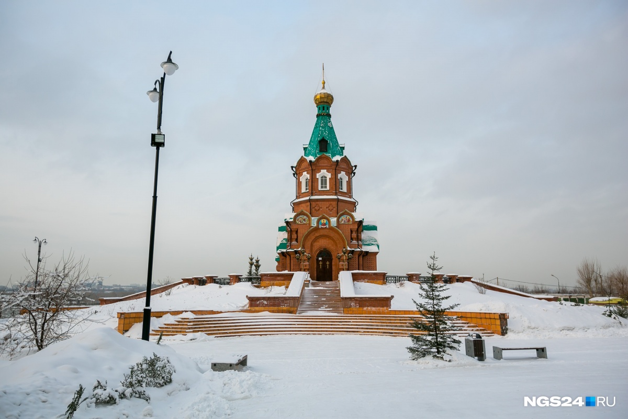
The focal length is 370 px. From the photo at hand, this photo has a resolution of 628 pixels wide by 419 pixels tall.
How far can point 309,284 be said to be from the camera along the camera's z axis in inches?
942

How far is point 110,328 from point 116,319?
40.2 ft

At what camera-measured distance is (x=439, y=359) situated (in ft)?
28.0

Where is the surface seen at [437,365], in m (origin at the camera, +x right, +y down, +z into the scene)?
(2.69, 3.40, 8.13)

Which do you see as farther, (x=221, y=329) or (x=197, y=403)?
(x=221, y=329)

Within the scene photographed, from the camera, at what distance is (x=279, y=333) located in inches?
570

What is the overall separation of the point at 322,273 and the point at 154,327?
15.2 meters

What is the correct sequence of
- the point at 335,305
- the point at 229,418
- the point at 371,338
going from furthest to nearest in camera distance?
the point at 335,305 → the point at 371,338 → the point at 229,418

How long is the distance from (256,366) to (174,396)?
111 inches

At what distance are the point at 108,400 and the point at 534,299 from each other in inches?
962

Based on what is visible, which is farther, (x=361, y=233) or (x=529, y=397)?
(x=361, y=233)

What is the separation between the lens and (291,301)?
17.6 m

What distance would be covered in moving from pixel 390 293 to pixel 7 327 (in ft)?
59.6

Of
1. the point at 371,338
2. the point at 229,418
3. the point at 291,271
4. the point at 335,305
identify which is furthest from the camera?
the point at 291,271

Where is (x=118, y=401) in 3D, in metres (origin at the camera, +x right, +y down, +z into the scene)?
(-2.36, 2.32, 4.51)

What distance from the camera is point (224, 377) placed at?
6.62 metres

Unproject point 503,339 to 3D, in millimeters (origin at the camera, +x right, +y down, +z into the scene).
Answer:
(6507, 4455, 12852)

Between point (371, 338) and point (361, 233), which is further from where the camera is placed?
point (361, 233)

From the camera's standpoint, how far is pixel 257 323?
1534cm

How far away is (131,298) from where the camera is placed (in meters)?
24.6

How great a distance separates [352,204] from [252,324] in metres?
17.4

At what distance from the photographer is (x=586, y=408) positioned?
495cm

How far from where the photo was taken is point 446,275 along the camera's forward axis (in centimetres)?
2609
